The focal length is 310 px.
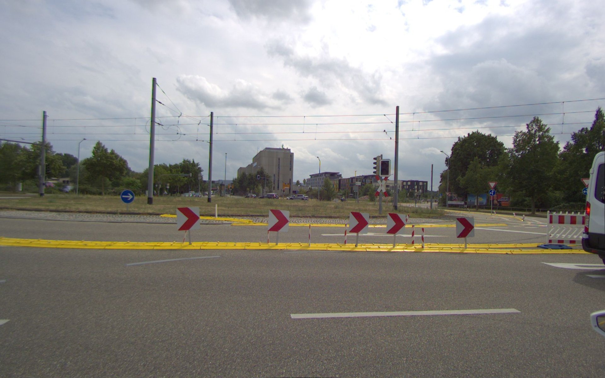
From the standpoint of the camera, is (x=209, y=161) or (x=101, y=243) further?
(x=209, y=161)

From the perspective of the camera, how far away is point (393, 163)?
26.6m

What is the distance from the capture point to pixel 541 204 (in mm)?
61176

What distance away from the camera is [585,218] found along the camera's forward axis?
6288 millimetres

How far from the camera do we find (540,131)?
43699mm

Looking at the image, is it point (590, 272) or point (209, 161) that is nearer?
point (590, 272)

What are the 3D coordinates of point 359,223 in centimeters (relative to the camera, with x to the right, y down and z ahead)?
(135, 78, 776)

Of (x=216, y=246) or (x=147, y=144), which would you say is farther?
(x=147, y=144)

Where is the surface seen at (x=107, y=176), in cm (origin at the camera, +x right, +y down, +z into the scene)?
(-3955, -278, 6232)

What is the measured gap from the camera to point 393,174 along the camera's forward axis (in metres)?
26.5

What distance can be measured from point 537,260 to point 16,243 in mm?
12041

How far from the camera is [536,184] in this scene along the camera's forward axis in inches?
1648

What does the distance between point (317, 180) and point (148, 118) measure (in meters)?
54.5

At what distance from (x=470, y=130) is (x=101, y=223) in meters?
73.6

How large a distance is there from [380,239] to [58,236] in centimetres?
912

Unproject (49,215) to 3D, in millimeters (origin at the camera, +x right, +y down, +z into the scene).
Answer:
(-10341, 955, 12548)

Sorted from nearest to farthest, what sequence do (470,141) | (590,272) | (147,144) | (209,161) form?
(590,272) < (147,144) < (209,161) < (470,141)

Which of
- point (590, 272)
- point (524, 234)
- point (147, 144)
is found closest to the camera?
point (590, 272)

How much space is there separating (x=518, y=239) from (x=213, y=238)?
1037 centimetres

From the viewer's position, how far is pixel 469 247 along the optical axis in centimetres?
837

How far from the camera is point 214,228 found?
10893 millimetres

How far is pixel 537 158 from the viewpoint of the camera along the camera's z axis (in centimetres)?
4393

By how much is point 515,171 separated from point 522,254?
43011 millimetres
